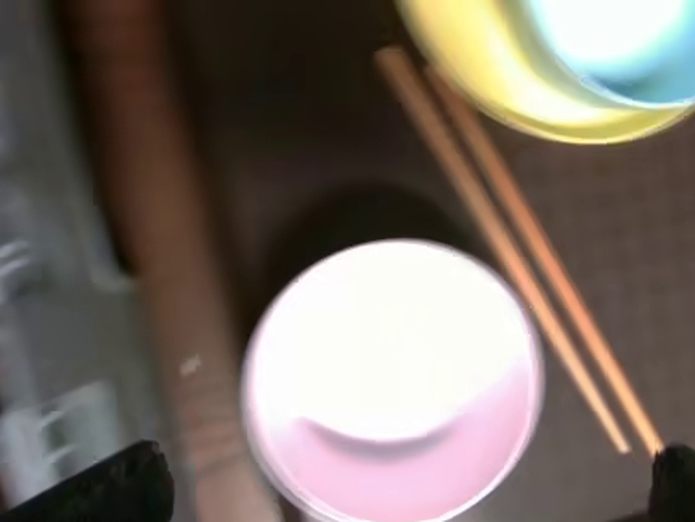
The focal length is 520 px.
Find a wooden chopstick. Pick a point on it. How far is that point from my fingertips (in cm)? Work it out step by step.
Where the fingertips would meet: pixel (400, 474), depth ≈ 9.5 cm
Wooden chopstick: pixel (392, 58), depth ≈ 25.2 cm
Forward = object depth − fingertip depth = 25.2 − 9.5 = 15.7 cm
Right of the fingertips ≈ -0.5 cm
Down from the fingertips ≈ -14.5 cm
Distance = √(forward² + right² + down²) = √(15.7² + (-0.5)² + (-14.5)²) = 21.4 cm
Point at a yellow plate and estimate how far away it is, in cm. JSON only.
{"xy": [463, 29], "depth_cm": 24.9}
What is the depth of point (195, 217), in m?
0.24
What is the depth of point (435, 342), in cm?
25.3
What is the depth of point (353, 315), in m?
0.24
